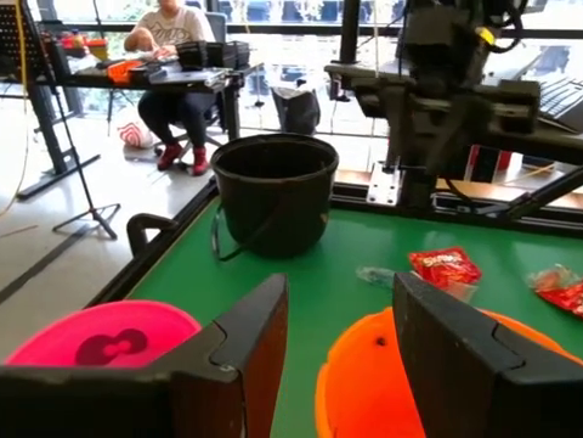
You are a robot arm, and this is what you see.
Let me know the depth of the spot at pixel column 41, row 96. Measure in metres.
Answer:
Around 2.379 metres.
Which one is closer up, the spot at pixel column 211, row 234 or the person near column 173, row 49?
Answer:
The spot at pixel column 211, row 234 sits closer.
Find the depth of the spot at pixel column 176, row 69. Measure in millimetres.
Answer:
It's roughly 2017 millimetres from the lens.
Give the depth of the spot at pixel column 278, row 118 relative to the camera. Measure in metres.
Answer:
Its depth is about 3.138 metres.
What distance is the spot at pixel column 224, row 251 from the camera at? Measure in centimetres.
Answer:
I'd say 57.8 centimetres.
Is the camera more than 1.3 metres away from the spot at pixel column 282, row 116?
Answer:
Yep
